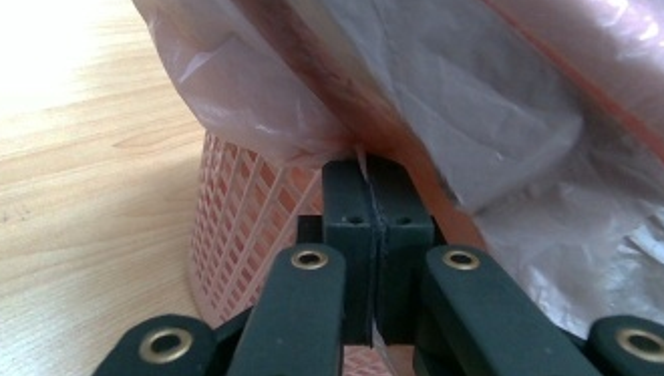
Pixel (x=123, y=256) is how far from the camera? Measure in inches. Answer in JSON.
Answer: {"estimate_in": 10.6}
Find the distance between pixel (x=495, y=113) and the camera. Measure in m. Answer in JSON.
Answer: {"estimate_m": 0.107}
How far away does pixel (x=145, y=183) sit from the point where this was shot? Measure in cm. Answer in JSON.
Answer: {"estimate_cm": 30.7}
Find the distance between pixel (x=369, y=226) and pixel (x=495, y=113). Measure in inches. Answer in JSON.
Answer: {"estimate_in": 1.9}
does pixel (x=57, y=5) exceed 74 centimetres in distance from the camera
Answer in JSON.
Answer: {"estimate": false}
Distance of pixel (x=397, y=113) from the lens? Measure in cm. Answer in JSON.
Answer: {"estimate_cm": 10.3}
